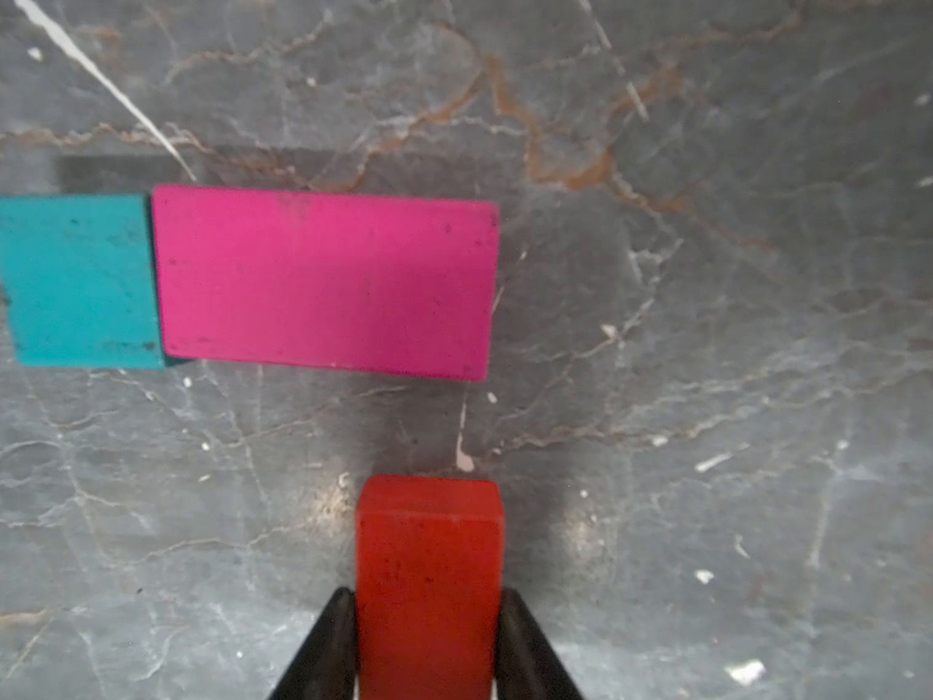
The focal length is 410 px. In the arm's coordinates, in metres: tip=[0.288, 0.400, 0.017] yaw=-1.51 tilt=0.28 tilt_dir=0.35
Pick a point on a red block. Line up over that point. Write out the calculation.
Red block: pixel (429, 575)
Spot straight below the gripper: (438, 606)
Gap right in the image: about -0.001 m
Gap up in the image: about 0.016 m
Image right, in the arm's axes = (cos(yaw), sin(yaw)) = (cos(-1.51), sin(-1.51)) = (0.061, -0.998)
Image up, in the arm's axes = (-sin(yaw), cos(yaw)) = (0.998, 0.061)
Move = gap right * image right + gap up * image up = -0.001 * (0.061, -0.998) + 0.016 * (0.998, 0.061) = (0.016, 0.002) m
New position = tip + move = (0.288, 0.400) + (0.016, 0.002) = (0.304, 0.402) m
Distance to move = sqrt(0.016^2 + 0.002^2) = 0.016 m
Lined up before the move (within 0.02 m)? 0.016 < 0.02, so yes
